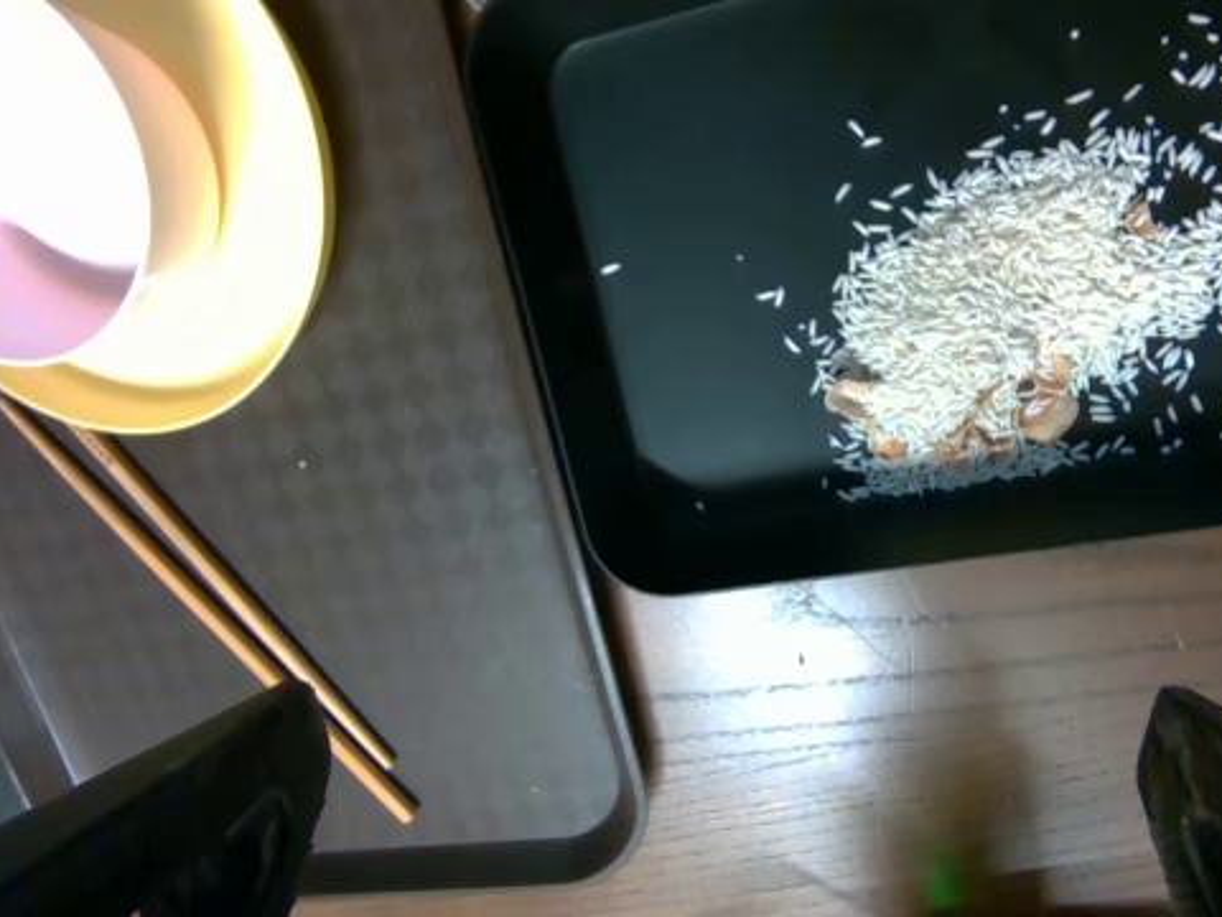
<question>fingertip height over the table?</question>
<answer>19.9cm</answer>
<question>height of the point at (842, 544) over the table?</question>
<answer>1.6cm</answer>
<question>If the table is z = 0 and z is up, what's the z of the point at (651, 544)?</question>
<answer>1.6cm</answer>
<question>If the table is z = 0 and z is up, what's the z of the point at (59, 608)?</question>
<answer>0.0cm</answer>
